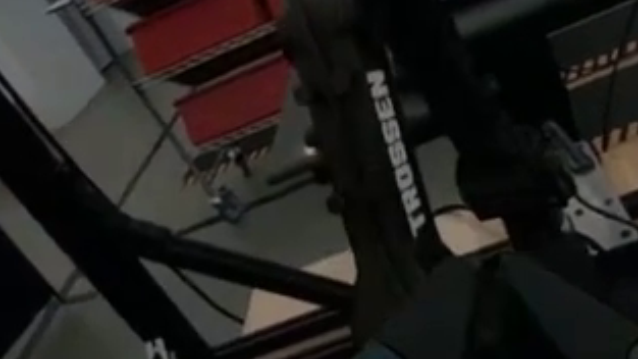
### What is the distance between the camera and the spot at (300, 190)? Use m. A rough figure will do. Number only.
2.9

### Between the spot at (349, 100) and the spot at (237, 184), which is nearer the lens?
spot at (349, 100)

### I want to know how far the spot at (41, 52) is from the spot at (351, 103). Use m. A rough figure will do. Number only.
5.5

